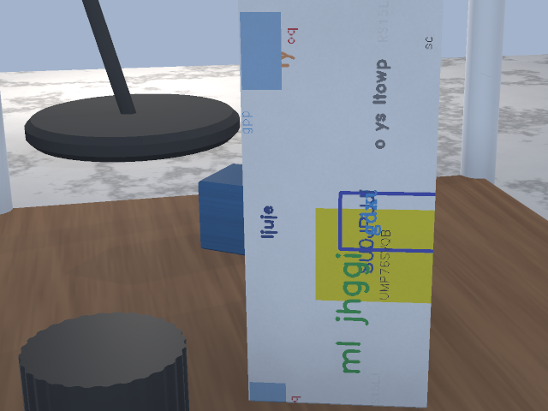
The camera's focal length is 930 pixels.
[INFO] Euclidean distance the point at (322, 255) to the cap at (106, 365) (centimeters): 7
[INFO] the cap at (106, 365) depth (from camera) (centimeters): 28
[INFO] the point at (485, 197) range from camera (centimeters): 52
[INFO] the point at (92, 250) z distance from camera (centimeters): 45
